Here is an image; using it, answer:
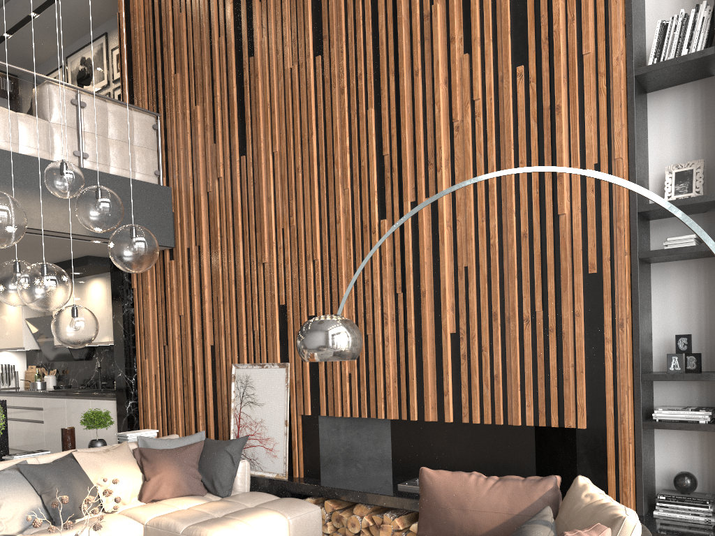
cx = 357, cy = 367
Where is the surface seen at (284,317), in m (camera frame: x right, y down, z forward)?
(-0.64, -0.44, 5.32)

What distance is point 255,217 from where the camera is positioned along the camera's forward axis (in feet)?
18.0

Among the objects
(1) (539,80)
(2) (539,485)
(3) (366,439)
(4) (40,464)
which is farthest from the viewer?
(3) (366,439)

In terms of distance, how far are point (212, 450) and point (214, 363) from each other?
1.03m

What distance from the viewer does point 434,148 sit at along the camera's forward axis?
14.3ft

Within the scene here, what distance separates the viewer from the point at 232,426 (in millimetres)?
5659

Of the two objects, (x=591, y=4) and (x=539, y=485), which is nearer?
(x=539, y=485)

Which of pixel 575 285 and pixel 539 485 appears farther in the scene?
pixel 575 285

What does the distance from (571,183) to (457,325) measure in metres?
1.17

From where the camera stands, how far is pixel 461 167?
13.8 ft

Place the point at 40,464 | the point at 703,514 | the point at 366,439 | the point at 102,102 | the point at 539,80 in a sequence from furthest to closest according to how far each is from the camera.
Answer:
the point at 102,102 → the point at 366,439 → the point at 40,464 → the point at 539,80 → the point at 703,514

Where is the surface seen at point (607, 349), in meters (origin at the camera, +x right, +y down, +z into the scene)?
(1.50, -0.11, 3.68)

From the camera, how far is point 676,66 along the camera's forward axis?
357 centimetres

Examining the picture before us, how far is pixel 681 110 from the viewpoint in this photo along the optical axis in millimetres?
3835

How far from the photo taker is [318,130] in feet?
16.4

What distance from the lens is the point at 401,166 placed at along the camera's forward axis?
453 cm

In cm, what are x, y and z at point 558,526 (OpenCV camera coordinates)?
(91, 72, 275)

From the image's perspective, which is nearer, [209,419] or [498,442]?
[498,442]

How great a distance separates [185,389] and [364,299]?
239cm

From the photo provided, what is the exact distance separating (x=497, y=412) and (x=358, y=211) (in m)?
1.90

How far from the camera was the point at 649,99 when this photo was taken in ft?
12.9

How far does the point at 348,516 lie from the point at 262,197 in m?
2.82

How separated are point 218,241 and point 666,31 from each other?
3.88m
